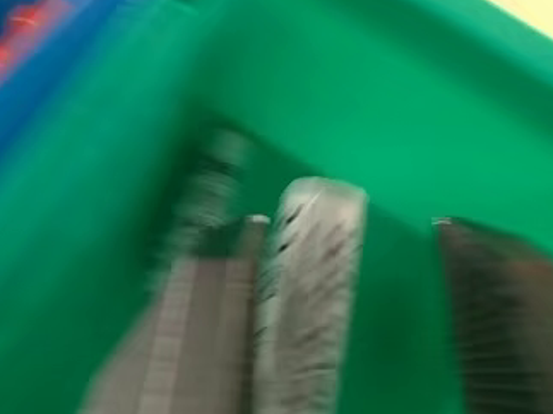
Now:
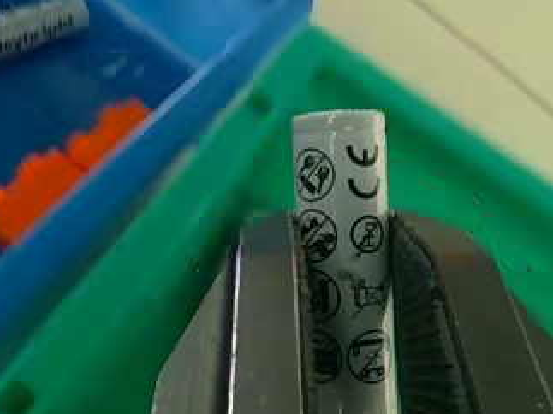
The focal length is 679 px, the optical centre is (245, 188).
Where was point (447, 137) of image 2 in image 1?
[452, 15]
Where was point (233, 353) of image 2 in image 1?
on the gripper
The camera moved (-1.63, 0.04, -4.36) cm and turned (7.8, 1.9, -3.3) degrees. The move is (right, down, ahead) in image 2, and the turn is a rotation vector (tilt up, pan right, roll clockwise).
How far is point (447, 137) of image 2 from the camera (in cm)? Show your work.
Match in image 1: (452, 15)
Lens distortion: small
With the camera's turn undone = (452, 15) rotated by (-7.8, -1.9, 3.3) degrees = (430, 123)
Parallax in x = 430 − 447 = -17 px
Pixels from centre = 430 − 245 = 185 px
Depth = (focal length × move right − pixels from centre × move ahead) ÷ parallax = (679 × (-1.63) − 185 × (-4.36)) ÷ (-17) = (-1106.77 − (-806.6)) ÷ (-17) = -300.17 ÷ (-17) = 17.7 cm
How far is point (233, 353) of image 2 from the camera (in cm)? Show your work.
Match in image 1: it moves with the camera, so can't triangulate
Depth by eye ≈ 6.6 cm
